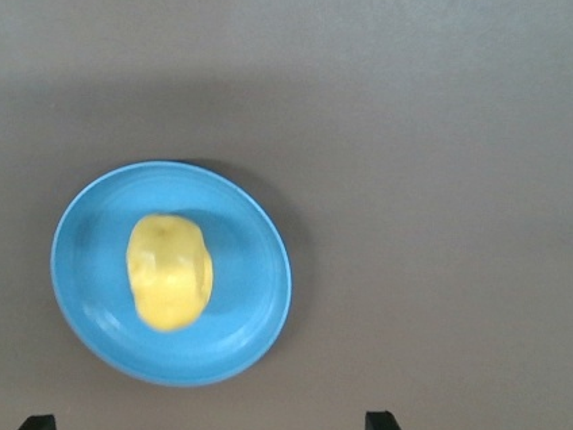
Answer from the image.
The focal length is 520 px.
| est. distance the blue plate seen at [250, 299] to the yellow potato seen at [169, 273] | 8.0 centimetres |
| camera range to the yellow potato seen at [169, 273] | 38.6 centimetres |
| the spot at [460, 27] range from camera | 37.2 centimetres |
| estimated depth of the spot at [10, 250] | 44.3 centimetres |
